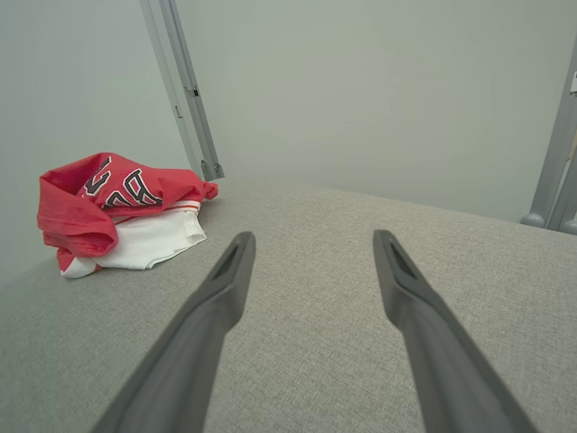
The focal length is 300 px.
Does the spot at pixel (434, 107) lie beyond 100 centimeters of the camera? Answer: No.
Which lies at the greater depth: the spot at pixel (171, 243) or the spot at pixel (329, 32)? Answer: The spot at pixel (329, 32).
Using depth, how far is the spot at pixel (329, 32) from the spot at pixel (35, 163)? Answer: ~71.7 centimeters.
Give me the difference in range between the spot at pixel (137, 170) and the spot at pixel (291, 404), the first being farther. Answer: ~19.7 centimeters.
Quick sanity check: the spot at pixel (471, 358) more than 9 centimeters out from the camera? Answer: No.
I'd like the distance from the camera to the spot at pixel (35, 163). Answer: ~67.5 centimeters.
